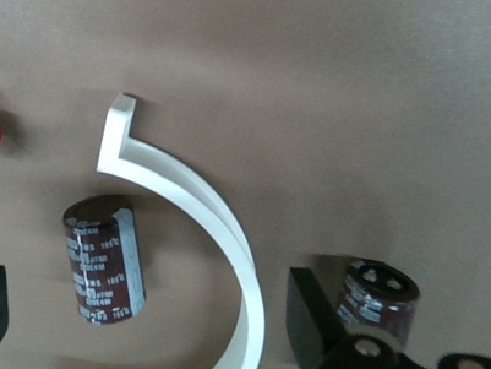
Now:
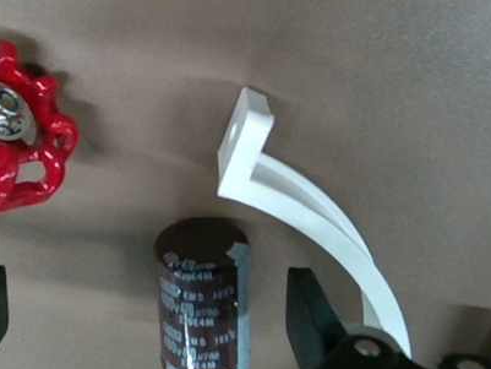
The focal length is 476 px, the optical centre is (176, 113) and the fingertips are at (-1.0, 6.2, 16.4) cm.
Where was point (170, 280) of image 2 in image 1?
[72, 237]
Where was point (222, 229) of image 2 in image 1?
[115, 201]
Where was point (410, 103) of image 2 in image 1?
[250, 99]
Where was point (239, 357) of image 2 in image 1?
[131, 296]
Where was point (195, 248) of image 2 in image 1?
[91, 214]
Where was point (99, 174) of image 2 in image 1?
[24, 166]
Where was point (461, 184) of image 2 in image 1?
[297, 158]
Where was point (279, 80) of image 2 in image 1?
[148, 87]
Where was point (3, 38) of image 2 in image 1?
out of view
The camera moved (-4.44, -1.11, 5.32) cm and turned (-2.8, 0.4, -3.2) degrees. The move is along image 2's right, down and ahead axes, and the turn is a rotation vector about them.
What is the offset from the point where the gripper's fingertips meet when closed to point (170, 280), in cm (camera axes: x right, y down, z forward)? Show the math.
Same point in image 1: (72, 237)
Lens distortion: small
With the camera's turn undone = (72, 237) rotated by (2.8, -0.4, 3.2) degrees = (64, 207)
Disparity in x = 64 - 170 = -106 px
Pixels from centre = 64 - 176 = -112 px
Depth = (focal length * move right - pixels from centre * move ahead) / disparity = (476 * (-4.44) - (-112) * 5.32) / (-106) = (-2113.44 - (-595.84)) / (-106) = -1517.6 / (-106) = 14.3 cm
Right of the camera = (x - centre x) * depth / focal length = (170 - 176) * 14.3 / 476 = -0.2 cm
Down from the camera = (y - centre y) * depth / focal length = (280 - 113) * 14.3 / 476 = 5.0 cm
Offset = (right, down, depth) - fingertips = (-0.2, 5.0, 14.3) - (-1.0, 6.2, 16.4) = (0.8, -1.2, -2.1) cm
Would closing now pinch that exact spot? maybe
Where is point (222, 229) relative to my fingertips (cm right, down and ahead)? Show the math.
Same point in image 1: (115, 201)
Lens distortion: small
With the camera's turn undone = (115, 201) rotated by (2.8, -0.4, 3.2) degrees = (108, 174)
Disparity in x = 108 - 222 = -114 px
Pixels from centre = 108 - 176 = -68 px
Depth = (focal length * move right - pixels from centre * move ahead) / disparity = (476 * (-4.44) - (-68) * 5.32) / (-114) = (-2113.44 - (-361.76)) / (-114) = -1751.68 / (-114) = 15.4 cm
Right of the camera = (x - centre x) * depth / focal length = (222 - 176) * 15.4 / 476 = 1.5 cm
Down from the camera = (y - centre y) * depth / focal length = (229 - 113) * 15.4 / 476 = 3.8 cm
Offset = (right, down, depth) - fingertips = (1.5, 3.8, 15.4) - (-1.0, 6.2, 16.4) = (2.5, -2.4, -1.0) cm
Would closing now pinch that exact spot? no
